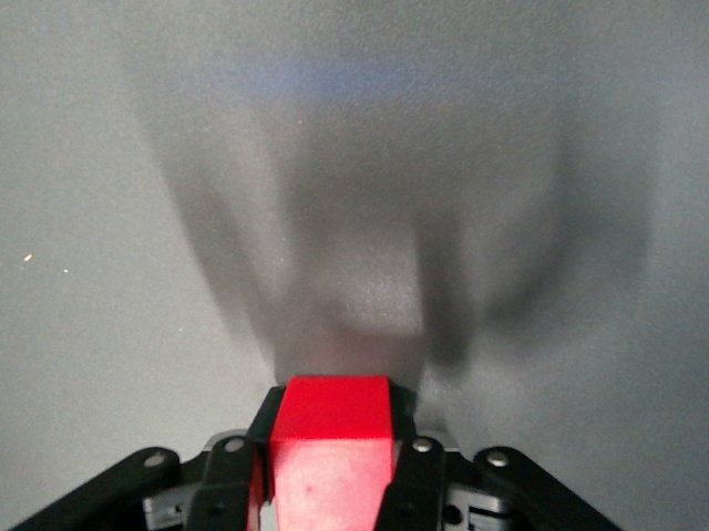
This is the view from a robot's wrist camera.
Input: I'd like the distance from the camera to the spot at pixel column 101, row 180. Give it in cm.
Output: Looks like 12.8 centimetres.
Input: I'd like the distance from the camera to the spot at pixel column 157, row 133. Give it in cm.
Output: Looks like 12.0 centimetres.
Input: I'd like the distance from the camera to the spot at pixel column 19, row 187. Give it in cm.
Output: Looks like 13.1 centimetres.
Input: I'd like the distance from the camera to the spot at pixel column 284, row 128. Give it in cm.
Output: Looks like 11.6 centimetres.
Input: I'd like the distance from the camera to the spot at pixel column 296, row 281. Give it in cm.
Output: Looks like 13.5 centimetres.
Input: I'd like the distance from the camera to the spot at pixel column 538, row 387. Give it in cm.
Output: Looks like 14.3 centimetres.
